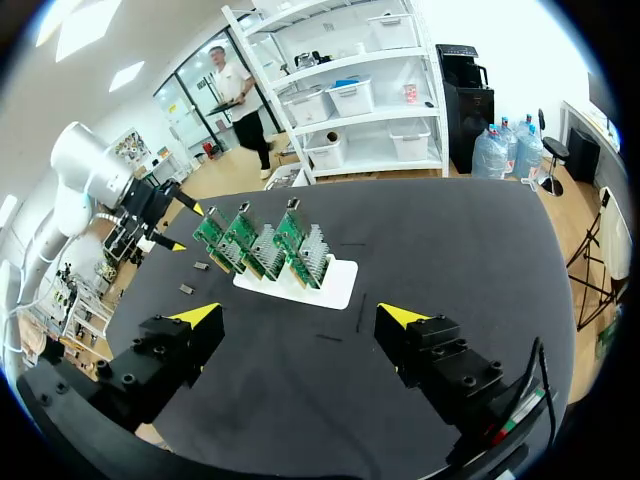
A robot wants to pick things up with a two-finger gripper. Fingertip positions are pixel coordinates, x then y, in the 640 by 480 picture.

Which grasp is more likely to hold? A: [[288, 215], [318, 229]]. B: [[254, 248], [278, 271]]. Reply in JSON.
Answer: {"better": "A", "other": "misses"}

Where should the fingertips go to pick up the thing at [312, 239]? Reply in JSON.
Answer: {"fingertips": [[270, 260], [316, 207]]}

